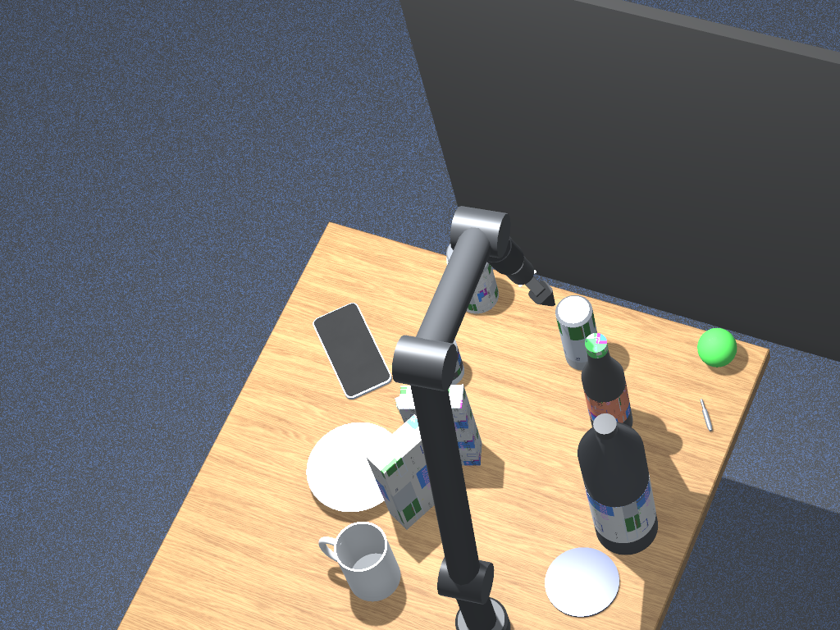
[request] How far away does the bottle at (618, 486) sit from the point where this was shot?
[reply] About 2.89 m.
[request] What's the camera's distance to the phone at (352, 351)?
[reply] About 3.31 m.
[request] Find the real distance, not the image one, between the can at (575, 328) and the phone at (352, 351).
[reply] About 0.37 m.
[request] Tell me how far into the scene the can at (575, 328) sits, measured from the camera.
[reply] About 3.13 m.
[request] the mug at (364, 560) vs the point at (670, 623), which is further away
[reply] The point at (670, 623).
[request] Report the point-to-point distance between the mug at (364, 560) and the bottle at (618, 486).
[reply] About 0.43 m.
[request] How far is the point at (404, 399) from where the picture was taken?
[reply] About 3.06 m.
[request] Checking: how far is the point at (616, 517) from the point at (563, 429)?
[reply] About 0.25 m.
